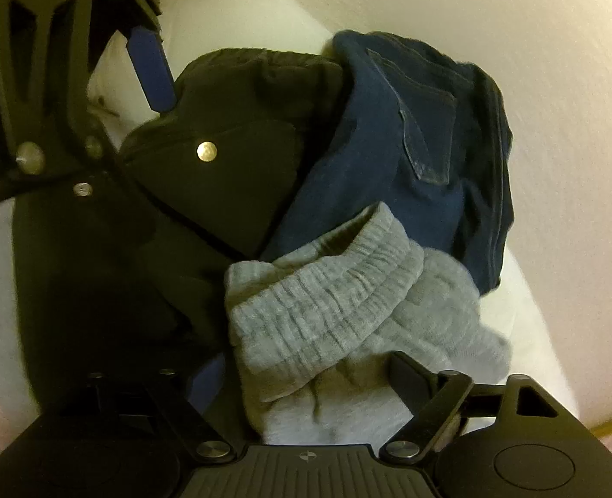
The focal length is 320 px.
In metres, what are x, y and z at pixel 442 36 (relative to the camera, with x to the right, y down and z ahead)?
(0.198, -0.315, 0.367)

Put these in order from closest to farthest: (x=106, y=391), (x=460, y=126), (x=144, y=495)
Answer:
(x=144, y=495) < (x=106, y=391) < (x=460, y=126)

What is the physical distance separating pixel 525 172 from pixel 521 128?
0.082 m

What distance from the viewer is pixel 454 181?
0.895 feet

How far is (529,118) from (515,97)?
0.143 ft

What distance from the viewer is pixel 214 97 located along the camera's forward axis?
206 mm

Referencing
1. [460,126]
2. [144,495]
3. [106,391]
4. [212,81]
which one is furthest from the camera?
[460,126]

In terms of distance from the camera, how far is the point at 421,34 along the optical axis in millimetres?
371

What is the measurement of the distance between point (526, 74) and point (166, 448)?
1.888ft

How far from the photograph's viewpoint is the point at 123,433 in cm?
5.3

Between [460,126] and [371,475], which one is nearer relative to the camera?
[371,475]

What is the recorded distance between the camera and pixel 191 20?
0.262 metres

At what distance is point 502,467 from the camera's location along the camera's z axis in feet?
0.140

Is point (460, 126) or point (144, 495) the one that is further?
point (460, 126)

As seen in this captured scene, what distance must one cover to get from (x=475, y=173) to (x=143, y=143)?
0.954ft

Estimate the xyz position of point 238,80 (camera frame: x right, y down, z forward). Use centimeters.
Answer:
(-4.8, -12.3, 20.8)

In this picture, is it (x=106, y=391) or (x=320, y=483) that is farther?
(x=106, y=391)

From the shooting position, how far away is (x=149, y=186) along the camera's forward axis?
19.5cm

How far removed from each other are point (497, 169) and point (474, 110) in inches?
2.76

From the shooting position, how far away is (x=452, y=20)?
1.142ft

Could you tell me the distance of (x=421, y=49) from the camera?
282 mm

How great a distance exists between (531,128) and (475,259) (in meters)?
0.326

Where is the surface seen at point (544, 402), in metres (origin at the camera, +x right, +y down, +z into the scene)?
(0.067, 0.040, 0.064)
